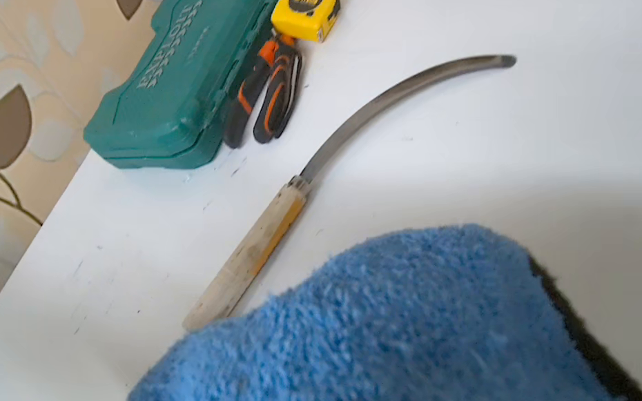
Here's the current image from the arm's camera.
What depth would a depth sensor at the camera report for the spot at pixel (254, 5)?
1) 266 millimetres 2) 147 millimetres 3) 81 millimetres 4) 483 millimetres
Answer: 4)
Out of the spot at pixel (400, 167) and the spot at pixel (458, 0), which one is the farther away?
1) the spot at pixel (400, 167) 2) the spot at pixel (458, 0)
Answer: 2)
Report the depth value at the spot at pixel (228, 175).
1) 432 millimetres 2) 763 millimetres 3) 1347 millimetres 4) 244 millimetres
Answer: 1)
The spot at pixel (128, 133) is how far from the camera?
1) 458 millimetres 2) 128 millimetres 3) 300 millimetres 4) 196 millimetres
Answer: 1)
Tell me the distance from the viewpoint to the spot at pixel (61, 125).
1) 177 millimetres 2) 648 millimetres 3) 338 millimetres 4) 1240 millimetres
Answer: 2)
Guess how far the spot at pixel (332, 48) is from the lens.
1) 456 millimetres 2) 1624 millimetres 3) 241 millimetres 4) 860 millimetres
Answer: 1)
